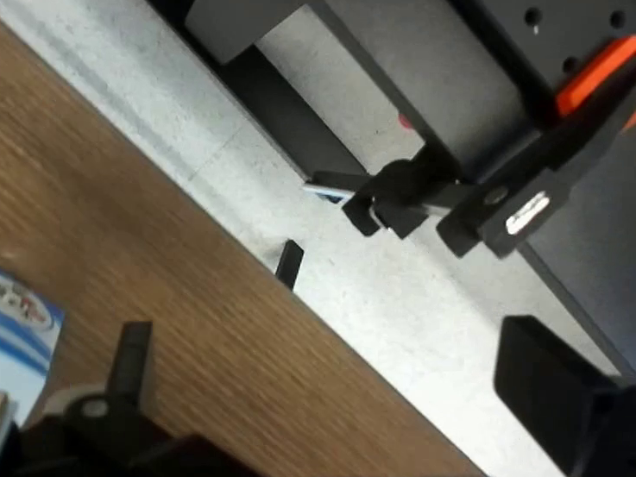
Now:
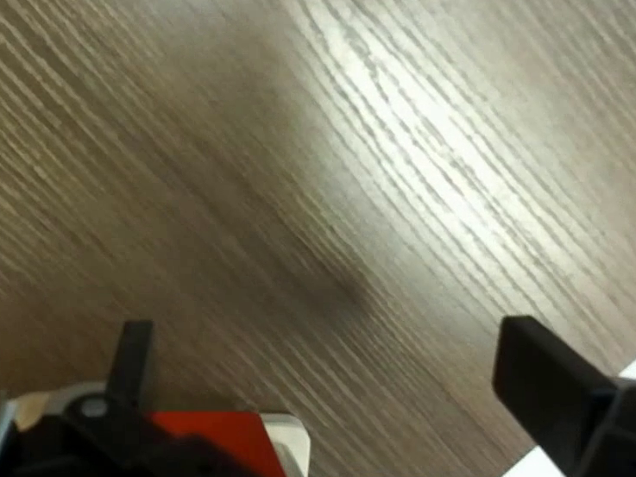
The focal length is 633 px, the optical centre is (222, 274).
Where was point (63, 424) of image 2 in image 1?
on the gripper
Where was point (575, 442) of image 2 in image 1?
on the gripper
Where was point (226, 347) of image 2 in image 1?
out of view
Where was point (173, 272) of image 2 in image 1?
out of view
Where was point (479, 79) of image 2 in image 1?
out of view
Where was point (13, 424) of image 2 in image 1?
on the gripper
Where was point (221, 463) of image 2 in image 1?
on the gripper
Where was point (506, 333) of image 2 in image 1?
on the gripper
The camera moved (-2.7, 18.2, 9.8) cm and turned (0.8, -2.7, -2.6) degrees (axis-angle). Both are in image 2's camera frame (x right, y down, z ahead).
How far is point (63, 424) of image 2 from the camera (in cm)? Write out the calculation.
Same point in image 1: it moves with the camera, so can't triangulate
Depth by eye ≈ 11.0 cm
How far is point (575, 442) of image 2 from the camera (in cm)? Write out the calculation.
Same point in image 1: it moves with the camera, so can't triangulate
Depth by eye ≈ 12.9 cm
